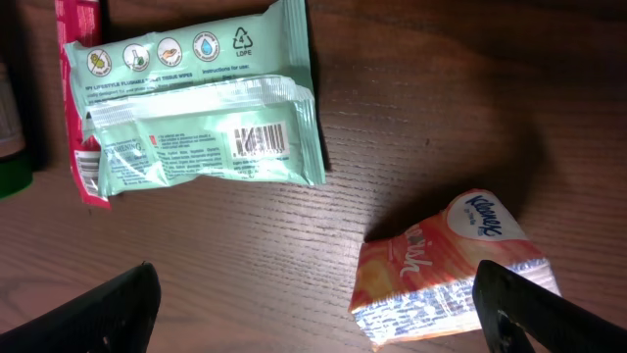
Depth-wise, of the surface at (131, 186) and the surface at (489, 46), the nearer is the surface at (489, 46).
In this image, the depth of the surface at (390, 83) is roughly 15 cm.
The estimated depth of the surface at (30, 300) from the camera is 28 cm.
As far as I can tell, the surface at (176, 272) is 22 cm from the camera.
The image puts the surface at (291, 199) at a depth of 18 cm.
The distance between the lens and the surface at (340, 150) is 16 cm.
